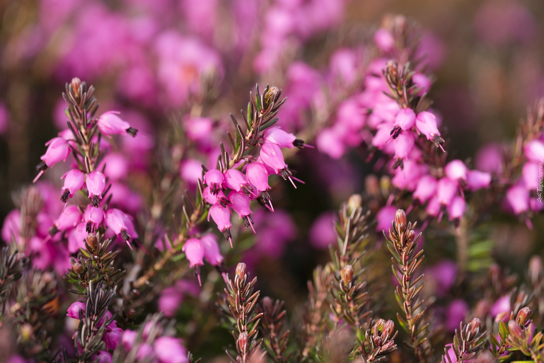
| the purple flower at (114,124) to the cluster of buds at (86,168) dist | 1 centimetre |
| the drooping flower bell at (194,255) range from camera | 12 centimetres |
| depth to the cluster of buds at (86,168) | 12 centimetres |
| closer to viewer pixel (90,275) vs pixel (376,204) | pixel (90,275) |
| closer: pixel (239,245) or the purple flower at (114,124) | the purple flower at (114,124) |
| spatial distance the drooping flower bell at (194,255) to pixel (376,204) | 5 centimetres |
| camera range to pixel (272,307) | 13 centimetres |
